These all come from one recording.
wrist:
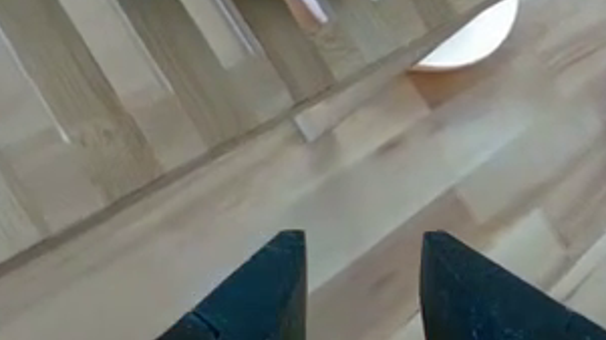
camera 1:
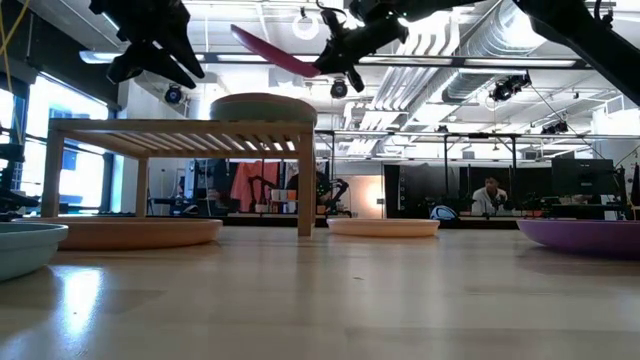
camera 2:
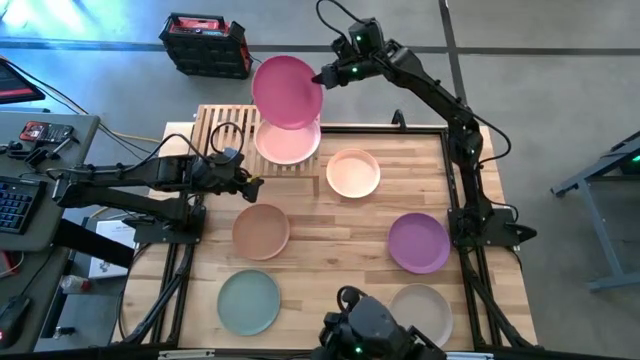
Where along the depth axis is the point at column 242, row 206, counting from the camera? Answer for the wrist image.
0.338 m
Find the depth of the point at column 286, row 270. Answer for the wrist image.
0.088 m
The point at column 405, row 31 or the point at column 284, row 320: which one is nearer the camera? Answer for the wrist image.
The point at column 284, row 320
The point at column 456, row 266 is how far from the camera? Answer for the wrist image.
0.090 m
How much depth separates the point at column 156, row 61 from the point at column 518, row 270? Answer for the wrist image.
0.247 m
